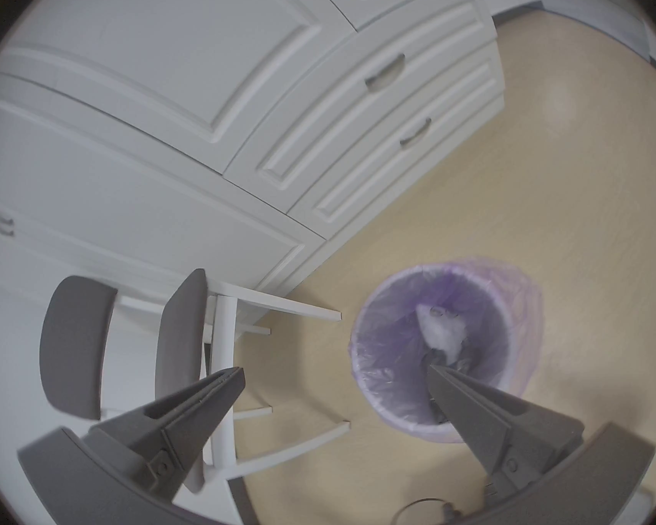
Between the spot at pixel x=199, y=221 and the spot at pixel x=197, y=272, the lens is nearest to the spot at pixel x=197, y=272.
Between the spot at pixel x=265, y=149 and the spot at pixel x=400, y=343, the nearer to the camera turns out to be the spot at pixel x=400, y=343.
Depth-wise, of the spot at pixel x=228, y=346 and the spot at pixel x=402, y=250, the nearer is the spot at pixel x=228, y=346.
